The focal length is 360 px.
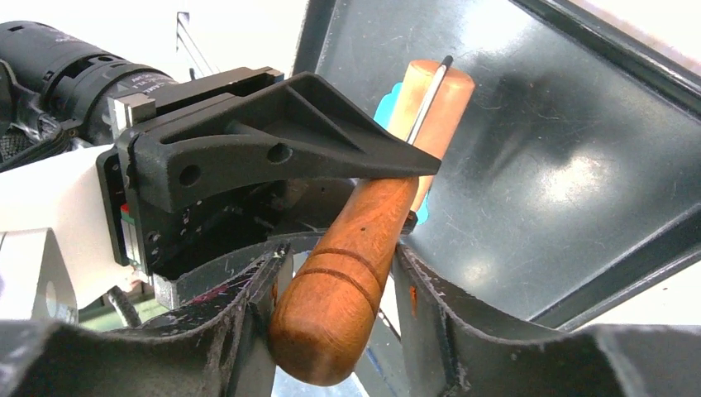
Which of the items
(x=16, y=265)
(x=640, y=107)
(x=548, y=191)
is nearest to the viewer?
(x=16, y=265)

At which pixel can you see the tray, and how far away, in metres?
(538,165), 0.230 metres

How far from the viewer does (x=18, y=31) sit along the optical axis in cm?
15.8

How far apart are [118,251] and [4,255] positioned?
39 millimetres

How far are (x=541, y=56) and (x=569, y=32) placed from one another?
2.0 centimetres

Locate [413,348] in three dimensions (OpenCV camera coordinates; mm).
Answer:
(16, 37, 89)

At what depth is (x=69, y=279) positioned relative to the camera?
0.116 metres

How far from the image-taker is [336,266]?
0.357ft

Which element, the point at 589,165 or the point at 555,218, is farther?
the point at 555,218

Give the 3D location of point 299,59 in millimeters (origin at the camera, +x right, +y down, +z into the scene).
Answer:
(-55, -151, 380)

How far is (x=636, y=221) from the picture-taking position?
0.641 feet

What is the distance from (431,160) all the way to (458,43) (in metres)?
0.134

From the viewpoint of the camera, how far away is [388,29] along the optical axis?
0.302 m

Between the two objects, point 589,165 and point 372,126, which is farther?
point 589,165

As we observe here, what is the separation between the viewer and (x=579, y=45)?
0.198m

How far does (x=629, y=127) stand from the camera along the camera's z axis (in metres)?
0.189

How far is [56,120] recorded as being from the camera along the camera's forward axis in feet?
0.483

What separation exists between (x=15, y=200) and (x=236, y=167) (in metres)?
0.059
